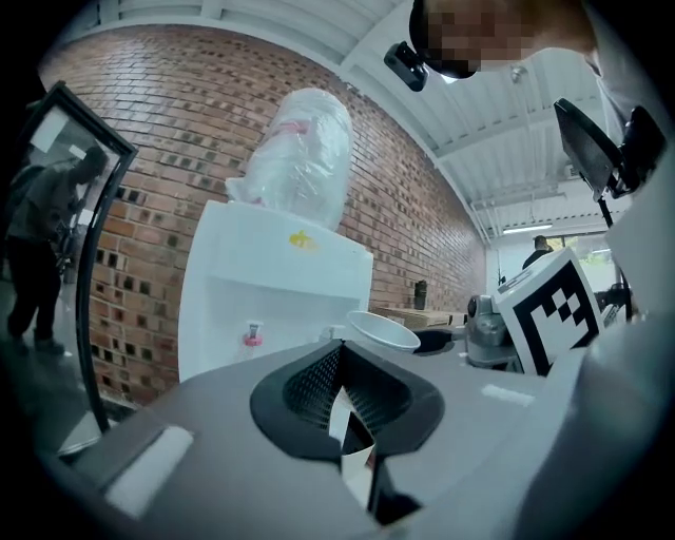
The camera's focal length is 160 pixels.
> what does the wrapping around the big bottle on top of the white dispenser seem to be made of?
it looks like clear plastic.
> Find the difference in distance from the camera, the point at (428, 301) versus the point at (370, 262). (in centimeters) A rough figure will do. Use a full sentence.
How much farther the point at (428, 301) is than the point at (370, 262) from the camera: 96 cm.
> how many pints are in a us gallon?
there are 8 us pints in a us gallon.
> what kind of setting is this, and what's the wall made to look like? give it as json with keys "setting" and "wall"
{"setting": "indoor room", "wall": "brick"}
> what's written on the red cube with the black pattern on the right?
the cube with the black pattern is actually white, not red, and it shows a black and white marker pattern rather than writing.
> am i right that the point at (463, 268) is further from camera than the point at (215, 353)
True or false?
True.
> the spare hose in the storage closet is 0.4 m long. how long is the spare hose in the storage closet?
0.4 m
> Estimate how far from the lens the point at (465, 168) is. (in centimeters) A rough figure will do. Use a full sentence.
The point at (465, 168) sits 189 cm from the camera.
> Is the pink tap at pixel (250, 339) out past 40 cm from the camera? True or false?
False.
